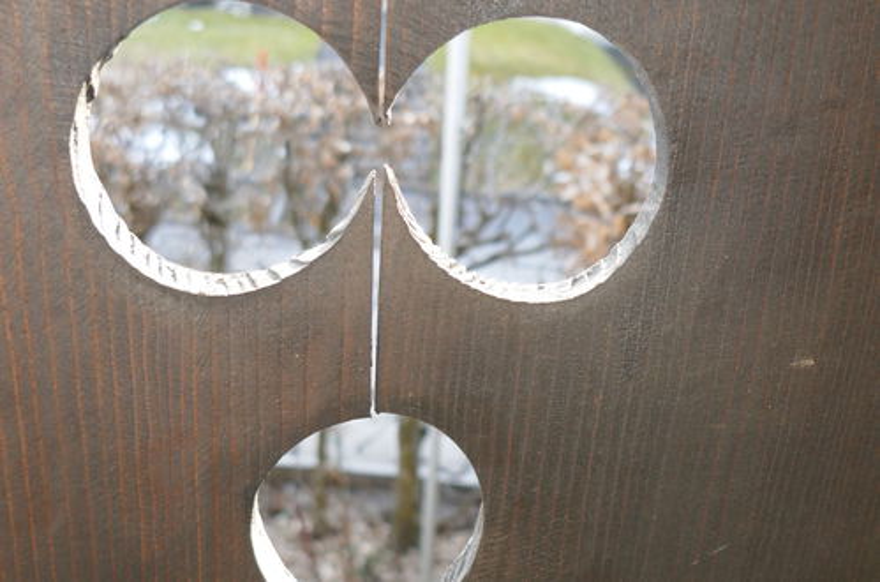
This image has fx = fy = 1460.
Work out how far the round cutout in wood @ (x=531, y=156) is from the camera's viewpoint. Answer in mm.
around 326 mm
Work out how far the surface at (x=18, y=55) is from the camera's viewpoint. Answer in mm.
around 161 mm
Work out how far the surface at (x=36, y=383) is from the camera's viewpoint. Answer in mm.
around 167 mm
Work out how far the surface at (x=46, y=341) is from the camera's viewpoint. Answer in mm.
around 166 mm
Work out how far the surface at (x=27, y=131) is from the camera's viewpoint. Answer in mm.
around 162 mm
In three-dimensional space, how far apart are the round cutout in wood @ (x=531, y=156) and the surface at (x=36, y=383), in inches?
around 7.0 in
